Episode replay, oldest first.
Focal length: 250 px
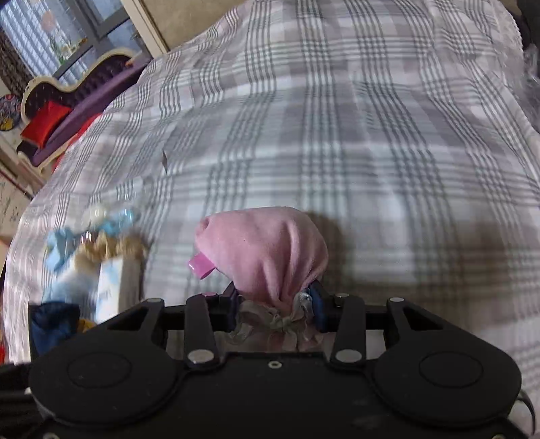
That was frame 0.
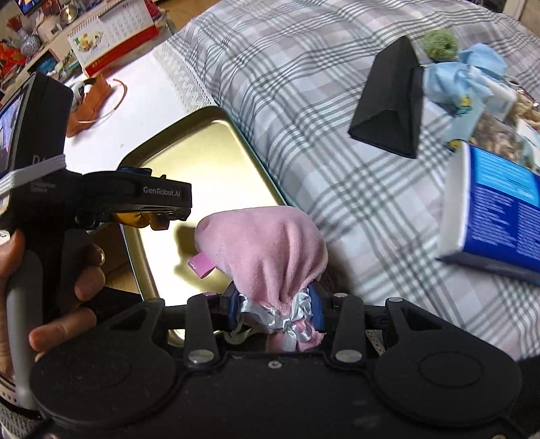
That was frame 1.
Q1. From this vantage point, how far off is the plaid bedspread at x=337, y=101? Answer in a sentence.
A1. The distance between the lens and the plaid bedspread at x=337, y=101 is 0.26 meters.

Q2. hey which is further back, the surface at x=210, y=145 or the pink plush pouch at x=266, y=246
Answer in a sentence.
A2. Given the surface at x=210, y=145 and the pink plush pouch at x=266, y=246, the farther one from the lens is the surface at x=210, y=145.

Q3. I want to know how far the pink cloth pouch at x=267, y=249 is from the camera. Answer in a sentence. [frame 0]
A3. Seen from the camera, the pink cloth pouch at x=267, y=249 lies at a depth of 0.12 meters.

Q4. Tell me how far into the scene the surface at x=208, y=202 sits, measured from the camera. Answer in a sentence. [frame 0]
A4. The surface at x=208, y=202 lies at roughly 0.25 meters from the camera.

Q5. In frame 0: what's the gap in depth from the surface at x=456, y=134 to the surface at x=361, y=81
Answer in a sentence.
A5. The depth of the surface at x=361, y=81 minus the depth of the surface at x=456, y=134 comes out to 0.10 meters.

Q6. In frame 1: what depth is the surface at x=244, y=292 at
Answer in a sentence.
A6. The z-distance from the camera to the surface at x=244, y=292 is 0.11 meters.

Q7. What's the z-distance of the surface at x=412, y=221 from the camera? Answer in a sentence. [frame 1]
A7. The image puts the surface at x=412, y=221 at a depth of 0.21 meters.

